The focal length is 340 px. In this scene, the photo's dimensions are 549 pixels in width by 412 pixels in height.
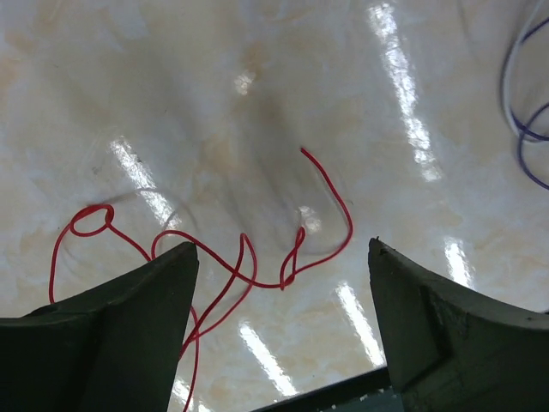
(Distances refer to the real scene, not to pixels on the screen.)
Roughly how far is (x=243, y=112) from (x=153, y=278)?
9.1 cm

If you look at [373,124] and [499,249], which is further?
[499,249]

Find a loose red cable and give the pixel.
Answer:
[331,184]

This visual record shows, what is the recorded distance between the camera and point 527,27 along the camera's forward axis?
146 millimetres

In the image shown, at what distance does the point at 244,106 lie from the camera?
0.158 metres

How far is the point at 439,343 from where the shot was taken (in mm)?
79

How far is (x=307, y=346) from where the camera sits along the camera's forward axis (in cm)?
21.9

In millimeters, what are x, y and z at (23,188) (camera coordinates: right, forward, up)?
(-132, 171, 9)

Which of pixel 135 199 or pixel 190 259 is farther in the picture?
pixel 135 199

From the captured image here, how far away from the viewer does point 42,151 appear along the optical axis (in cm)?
16.4

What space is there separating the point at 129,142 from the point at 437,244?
0.568 ft

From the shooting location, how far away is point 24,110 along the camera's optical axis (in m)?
0.156

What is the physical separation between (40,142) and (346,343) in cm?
20.9

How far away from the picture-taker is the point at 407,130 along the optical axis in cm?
16.3

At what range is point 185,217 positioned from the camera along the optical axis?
0.180 metres

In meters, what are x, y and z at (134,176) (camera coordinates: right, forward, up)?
(-0.074, 0.170, 0.015)

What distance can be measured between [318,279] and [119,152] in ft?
0.420

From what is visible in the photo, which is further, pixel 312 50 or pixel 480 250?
pixel 480 250
